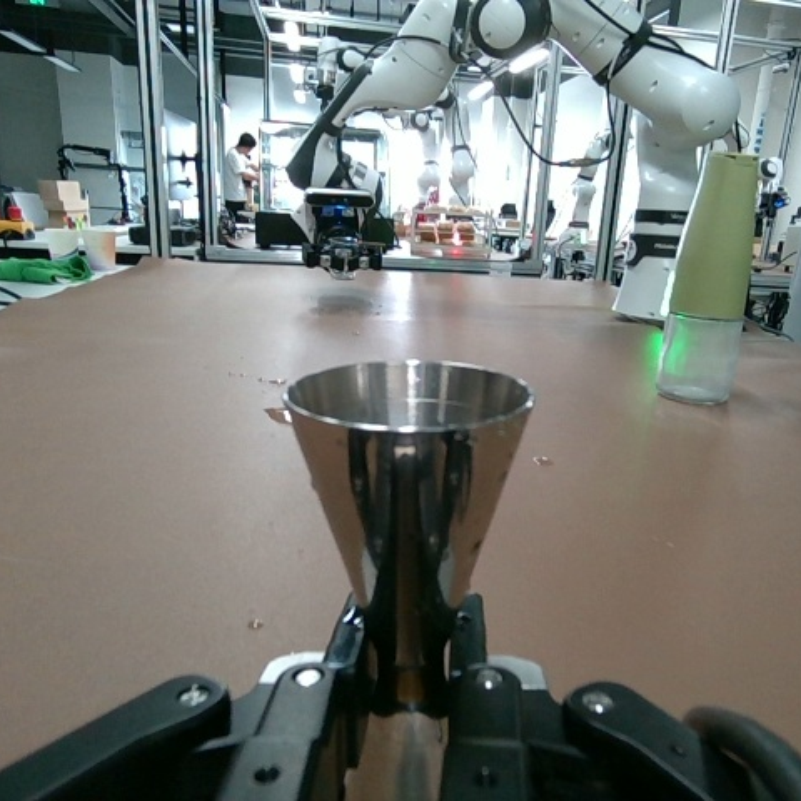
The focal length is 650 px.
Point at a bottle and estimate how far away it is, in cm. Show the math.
Pixel: (710, 284)
Edges: (692, 401), (730, 153)
Size in pixels = sqrt((730 - 692)^2 + (401 - 153)^2) = 251 px
Actual size: about 22.8 cm
Distance = focal length * actual size / size in pixels = 650 * 22.8 / 251 = 59.0 cm
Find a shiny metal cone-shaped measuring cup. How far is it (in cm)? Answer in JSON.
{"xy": [409, 443], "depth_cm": 10.2}
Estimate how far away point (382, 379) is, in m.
0.141
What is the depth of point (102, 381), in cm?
57.5
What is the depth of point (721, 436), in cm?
53.7
